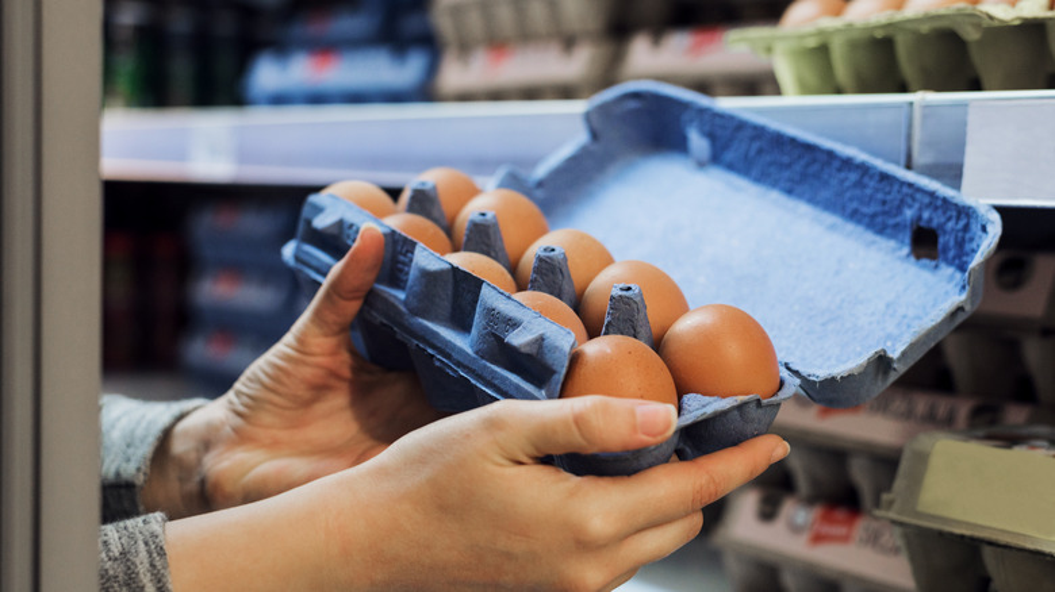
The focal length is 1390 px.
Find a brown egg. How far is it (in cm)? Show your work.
Location: (721, 353)
Endpoints: (663, 339), (779, 371)
Size in pixels = √((779 - 663)² + (371 - 339)²) = 120 px
True size ≈ 4.5 cm
Depth = focal length × true size / size in pixels = 1390 × 4.5 / 120 = 52.1 cm
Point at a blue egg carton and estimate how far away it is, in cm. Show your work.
Location: (712, 245)
Endpoints: (311, 288), (998, 234)
Size in pixels = √((998 - 311)² + (288 - 234)²) = 689 px
True size ≈ 30.6 cm
Depth = focal length × true size / size in pixels = 1390 × 30.6 / 689 = 61.7 cm
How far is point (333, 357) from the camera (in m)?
0.655
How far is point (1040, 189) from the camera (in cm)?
58.4
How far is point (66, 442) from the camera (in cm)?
42.3
